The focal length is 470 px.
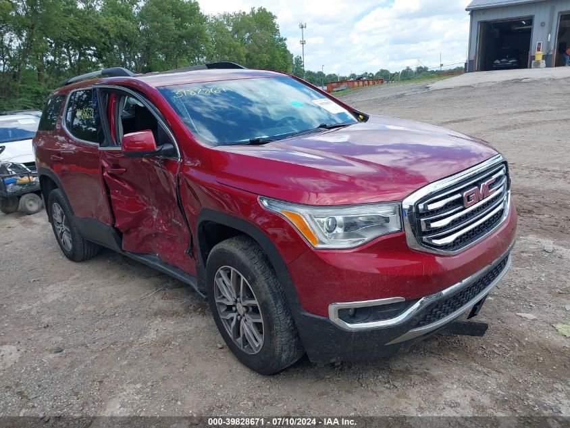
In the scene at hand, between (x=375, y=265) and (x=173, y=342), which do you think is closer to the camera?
(x=375, y=265)

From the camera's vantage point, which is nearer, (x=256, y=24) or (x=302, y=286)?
(x=302, y=286)

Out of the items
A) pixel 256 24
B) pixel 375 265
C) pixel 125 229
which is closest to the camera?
pixel 375 265

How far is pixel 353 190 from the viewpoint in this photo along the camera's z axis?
2422 millimetres

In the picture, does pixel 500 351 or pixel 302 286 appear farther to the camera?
pixel 500 351

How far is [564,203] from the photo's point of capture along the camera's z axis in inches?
225

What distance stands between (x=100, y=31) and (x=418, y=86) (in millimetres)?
19949

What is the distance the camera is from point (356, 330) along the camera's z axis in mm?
2429

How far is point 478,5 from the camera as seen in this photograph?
1314 inches

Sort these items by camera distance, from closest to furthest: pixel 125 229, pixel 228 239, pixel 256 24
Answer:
pixel 228 239 < pixel 125 229 < pixel 256 24

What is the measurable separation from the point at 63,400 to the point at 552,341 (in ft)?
10.4

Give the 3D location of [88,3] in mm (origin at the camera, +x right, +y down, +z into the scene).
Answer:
(-12411, -13242, 29947)

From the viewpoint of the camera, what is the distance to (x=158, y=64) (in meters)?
39.9

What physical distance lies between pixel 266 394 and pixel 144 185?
1848 mm

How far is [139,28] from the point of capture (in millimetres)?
37665

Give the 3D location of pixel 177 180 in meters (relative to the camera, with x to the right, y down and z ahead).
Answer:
(-0.73, -0.23, 3.26)

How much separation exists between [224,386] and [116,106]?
257cm

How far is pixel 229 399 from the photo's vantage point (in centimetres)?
284

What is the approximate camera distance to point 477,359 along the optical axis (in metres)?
3.01

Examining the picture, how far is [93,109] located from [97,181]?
27.4 inches

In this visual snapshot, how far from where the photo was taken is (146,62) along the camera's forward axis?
38.9 meters

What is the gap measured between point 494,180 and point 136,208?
8.90ft

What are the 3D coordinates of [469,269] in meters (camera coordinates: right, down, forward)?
(1.00, 0.30, 2.58)
